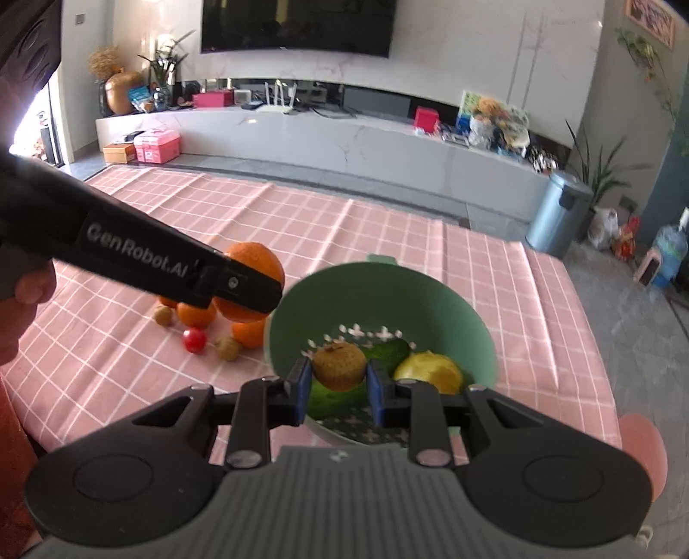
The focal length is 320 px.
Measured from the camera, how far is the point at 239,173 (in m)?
1.66

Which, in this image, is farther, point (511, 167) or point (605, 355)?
point (511, 167)

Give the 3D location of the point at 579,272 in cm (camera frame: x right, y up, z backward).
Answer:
(121.2, 8.7, -130.6)

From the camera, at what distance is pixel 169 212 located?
522mm

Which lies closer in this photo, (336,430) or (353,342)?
(336,430)

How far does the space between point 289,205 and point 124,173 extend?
0.50 metres

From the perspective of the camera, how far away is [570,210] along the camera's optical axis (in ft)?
3.81

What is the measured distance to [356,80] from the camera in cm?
159.2

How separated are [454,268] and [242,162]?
167.1 centimetres

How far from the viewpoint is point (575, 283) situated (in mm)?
1236

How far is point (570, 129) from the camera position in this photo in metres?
1.35

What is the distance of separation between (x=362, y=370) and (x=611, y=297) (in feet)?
5.59

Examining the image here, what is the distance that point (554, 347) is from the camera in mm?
368

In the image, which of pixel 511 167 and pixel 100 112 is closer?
pixel 511 167

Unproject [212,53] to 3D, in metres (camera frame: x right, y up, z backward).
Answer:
(-0.859, 1.590, -1.604)

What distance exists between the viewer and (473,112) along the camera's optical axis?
1488 mm

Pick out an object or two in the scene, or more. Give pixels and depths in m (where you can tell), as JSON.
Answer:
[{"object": "small brown fruit", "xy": [339, 366], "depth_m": 0.141}, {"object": "large orange", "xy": [259, 262]}, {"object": "cherry tomato", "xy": [194, 340], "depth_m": 0.304}, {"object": "yellow-green fruit", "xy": [431, 372], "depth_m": 0.255}, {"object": "cucumber", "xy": [388, 351], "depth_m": 0.295}, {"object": "tablecloth", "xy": [388, 232], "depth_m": 0.529}]

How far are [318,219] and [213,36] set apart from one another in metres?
1.89
